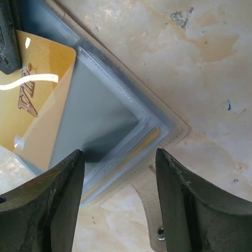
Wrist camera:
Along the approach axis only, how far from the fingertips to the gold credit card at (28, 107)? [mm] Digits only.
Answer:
24
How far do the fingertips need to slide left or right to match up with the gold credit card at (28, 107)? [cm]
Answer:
left 5.7
